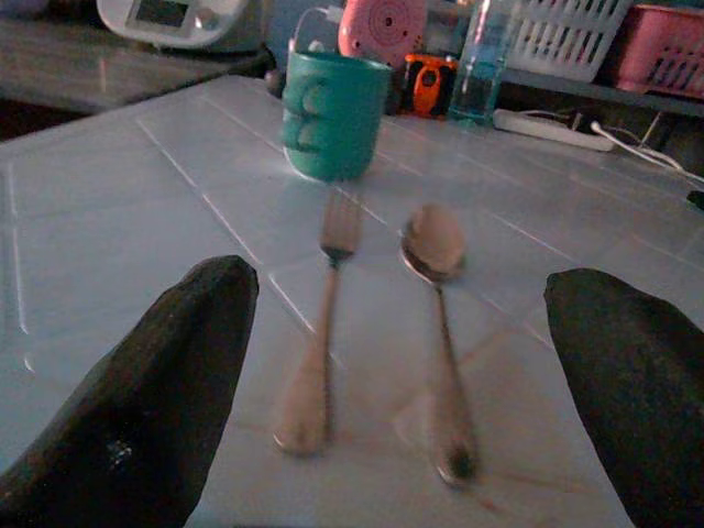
1. What is the distance between the camera and the teal mug @ 332,116, in inches?
13
2. How far is the surface at 90,162 located from the fork @ 320,319, in inches?
9
3. Depth reading at the spoon @ 439,288, in inches?
10
4. The surface at 96,216 closer than the fork @ 320,319? Write 1 for yes and 0 for no.
0
5. How much further from the lens than the surface at 680,243 is the surface at 670,43, in inches?
13
6. Quick one: depth of the surface at 264,495, in inches?
5
7. please estimate depth for the surface at 90,162
Measure in inches.
12
8. What's the additional depth of the surface at 331,241 compared with the surface at 427,325, in inches?
2
